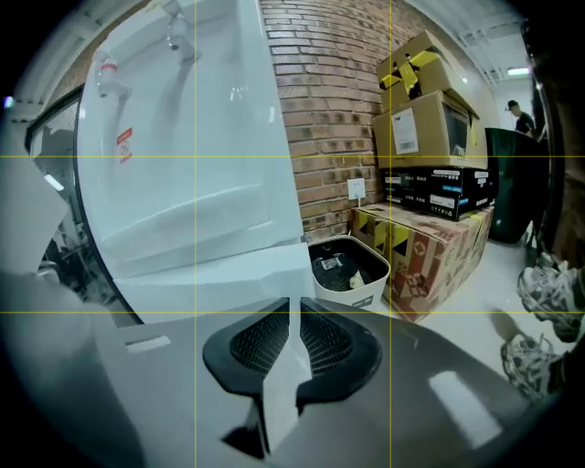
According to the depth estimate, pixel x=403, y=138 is 14.2 in from the camera.
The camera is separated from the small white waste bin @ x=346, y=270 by 16.8 in.
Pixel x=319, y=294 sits 11.0 in from the camera.
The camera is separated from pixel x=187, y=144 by 4.2 in.
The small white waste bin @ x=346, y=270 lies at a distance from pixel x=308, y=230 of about 9.2 in.
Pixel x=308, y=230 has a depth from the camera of 23.0 in.
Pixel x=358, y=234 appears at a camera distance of 21.5 in.
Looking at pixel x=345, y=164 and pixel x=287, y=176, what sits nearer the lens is pixel x=287, y=176.
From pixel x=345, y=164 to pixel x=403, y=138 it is 9.9 in.
